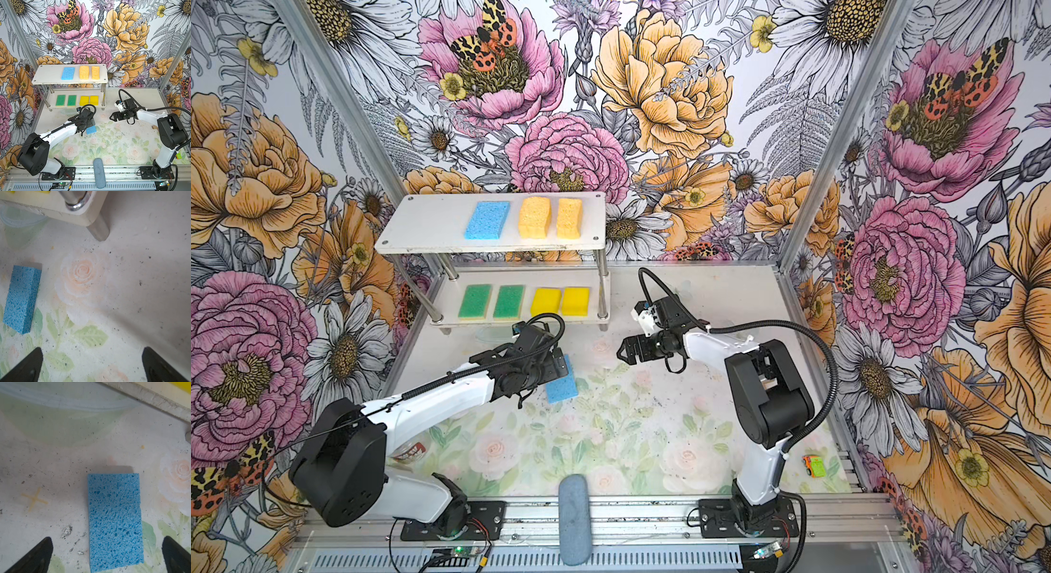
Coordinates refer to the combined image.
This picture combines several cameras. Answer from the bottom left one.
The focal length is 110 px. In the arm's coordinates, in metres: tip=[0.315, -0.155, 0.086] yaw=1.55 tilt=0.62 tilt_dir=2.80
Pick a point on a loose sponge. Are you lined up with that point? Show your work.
Loose sponge: at (115, 521)
Where the gripper would land if it went straight down: (97, 525)
Error right in the picture ≈ 0.024 m
Error up in the picture ≈ 0.003 m
Picture right, in the arm's axes = (cos(yaw), sin(yaw)) = (cos(1.55), sin(1.55)) = (0.021, 1.000)
Picture up, in the arm's axes = (-sin(yaw), cos(yaw)) = (-1.000, 0.021)
Move = error right × picture right + error up × picture up = 0.024 × (0.021, 1.000) + 0.003 × (-1.000, 0.021) = (-0.002, 0.024) m
Target = tip + move = (0.315, -0.155) + (-0.002, 0.024) = (0.313, -0.131) m
Length of the move = √((-0.002)² + 0.024²) = 0.024 m
Lined up (within 0.02 m)? 0.024 ≥ 0.02, so no
